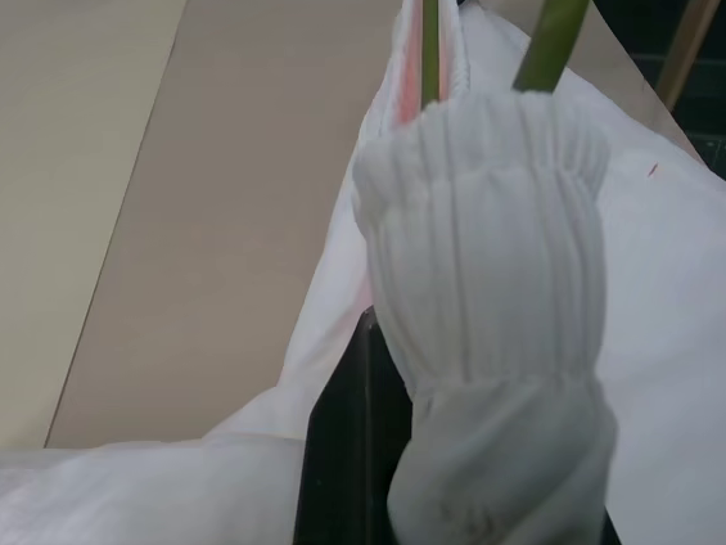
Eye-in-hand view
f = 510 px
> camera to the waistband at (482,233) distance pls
73 millimeters
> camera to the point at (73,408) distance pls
275 millimeters
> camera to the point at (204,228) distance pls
339 millimeters
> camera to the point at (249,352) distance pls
277 millimeters
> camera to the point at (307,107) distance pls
407 millimeters
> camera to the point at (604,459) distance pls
72 millimeters
